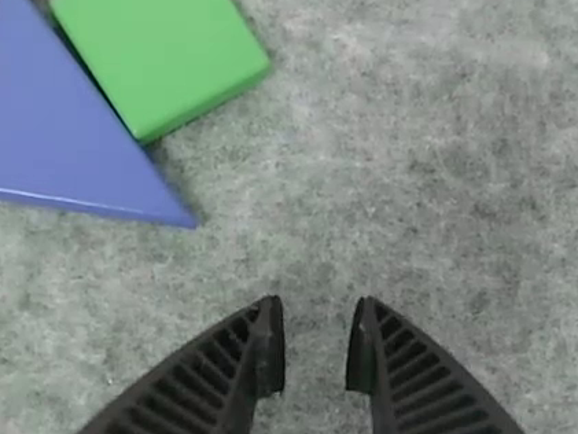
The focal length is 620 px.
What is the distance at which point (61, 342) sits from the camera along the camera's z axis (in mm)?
137

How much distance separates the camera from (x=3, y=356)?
13.5cm

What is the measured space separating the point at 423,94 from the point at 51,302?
0.334ft

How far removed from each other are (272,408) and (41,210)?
0.068m

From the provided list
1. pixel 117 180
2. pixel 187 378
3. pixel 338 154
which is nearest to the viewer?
pixel 187 378

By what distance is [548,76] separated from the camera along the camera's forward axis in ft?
0.542

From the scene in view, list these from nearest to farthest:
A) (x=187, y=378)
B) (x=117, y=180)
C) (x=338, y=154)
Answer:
(x=187, y=378) → (x=117, y=180) → (x=338, y=154)

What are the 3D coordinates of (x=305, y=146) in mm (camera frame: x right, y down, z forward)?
(4, -17, 152)

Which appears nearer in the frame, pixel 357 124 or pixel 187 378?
pixel 187 378

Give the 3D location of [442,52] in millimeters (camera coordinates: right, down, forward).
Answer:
(40, -43, 161)

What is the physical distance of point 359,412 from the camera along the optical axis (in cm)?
14.4

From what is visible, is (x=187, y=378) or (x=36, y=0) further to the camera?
(x=36, y=0)

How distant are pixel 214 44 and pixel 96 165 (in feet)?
0.124

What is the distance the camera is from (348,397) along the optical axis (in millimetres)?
144

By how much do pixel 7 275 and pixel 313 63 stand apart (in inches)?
3.35

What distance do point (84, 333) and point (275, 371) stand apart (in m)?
0.046

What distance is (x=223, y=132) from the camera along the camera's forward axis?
0.489 ft

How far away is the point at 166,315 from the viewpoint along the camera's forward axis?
14.2 centimetres

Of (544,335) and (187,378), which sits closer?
(187,378)

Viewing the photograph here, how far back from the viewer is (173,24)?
0.461 ft

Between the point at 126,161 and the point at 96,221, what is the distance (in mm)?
18

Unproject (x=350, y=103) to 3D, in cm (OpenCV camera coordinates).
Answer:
(1.6, -2.8, 15.5)

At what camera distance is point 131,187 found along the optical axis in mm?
132
